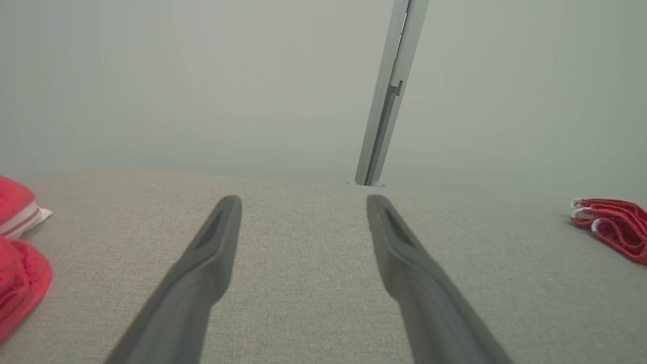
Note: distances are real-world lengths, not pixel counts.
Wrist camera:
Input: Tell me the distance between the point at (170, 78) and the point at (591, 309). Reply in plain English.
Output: ~0.753 m
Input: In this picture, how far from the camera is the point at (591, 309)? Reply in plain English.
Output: 0.318 m or so.
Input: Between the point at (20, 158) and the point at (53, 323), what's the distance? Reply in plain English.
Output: About 0.693 m.
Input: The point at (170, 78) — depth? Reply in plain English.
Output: Its depth is about 0.649 m.
